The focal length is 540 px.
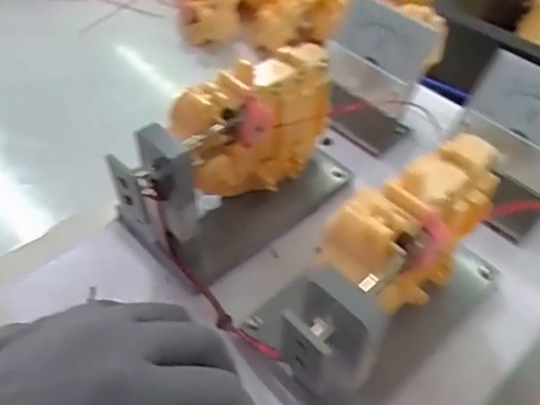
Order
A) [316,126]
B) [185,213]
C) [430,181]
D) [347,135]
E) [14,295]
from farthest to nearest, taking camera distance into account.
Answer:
[347,135]
[316,126]
[14,295]
[185,213]
[430,181]

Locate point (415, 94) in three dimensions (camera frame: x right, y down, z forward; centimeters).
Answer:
(8.6, -6.4, 32.3)

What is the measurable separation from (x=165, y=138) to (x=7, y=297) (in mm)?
117

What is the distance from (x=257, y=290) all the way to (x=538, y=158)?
16.2 cm

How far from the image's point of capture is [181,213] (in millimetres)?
242

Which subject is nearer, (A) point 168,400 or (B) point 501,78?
(A) point 168,400

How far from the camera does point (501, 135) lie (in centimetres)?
29.3

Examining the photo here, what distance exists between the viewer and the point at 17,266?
0.911 ft

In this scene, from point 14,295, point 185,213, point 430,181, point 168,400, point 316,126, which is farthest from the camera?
point 316,126

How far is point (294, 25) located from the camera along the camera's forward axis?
0.54 m

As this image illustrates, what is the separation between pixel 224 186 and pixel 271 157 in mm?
34

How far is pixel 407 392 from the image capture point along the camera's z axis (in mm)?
242

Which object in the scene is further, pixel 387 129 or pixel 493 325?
pixel 387 129

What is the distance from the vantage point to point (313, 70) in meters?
0.27

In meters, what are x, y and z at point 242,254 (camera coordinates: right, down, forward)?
(-0.015, 0.027, 0.288)

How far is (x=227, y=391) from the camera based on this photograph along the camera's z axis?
0.19 meters

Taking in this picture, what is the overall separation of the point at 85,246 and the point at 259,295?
94 mm

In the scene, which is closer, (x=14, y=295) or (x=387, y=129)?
(x=14, y=295)

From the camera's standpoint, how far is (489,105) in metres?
0.29

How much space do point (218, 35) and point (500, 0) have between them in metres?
0.33

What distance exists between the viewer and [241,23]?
545 mm

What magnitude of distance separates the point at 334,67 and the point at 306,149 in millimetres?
58

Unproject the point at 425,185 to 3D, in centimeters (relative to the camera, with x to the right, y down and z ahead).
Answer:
(6.2, -0.7, 21.5)
